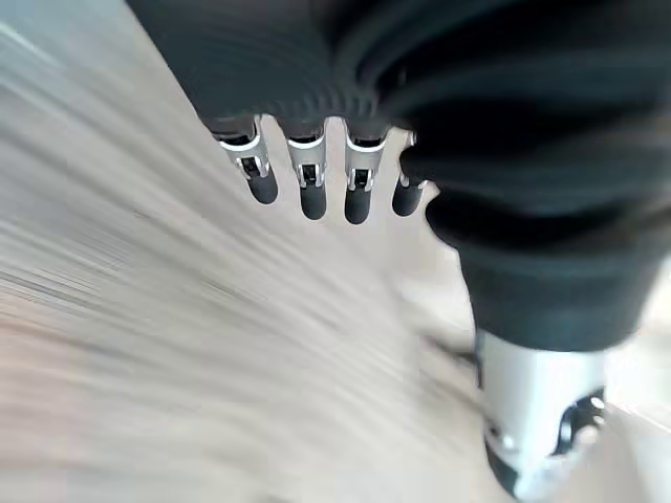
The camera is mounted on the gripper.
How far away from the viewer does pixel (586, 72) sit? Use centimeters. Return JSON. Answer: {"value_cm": 8.0}
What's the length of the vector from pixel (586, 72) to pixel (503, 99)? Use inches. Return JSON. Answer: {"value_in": 0.8}
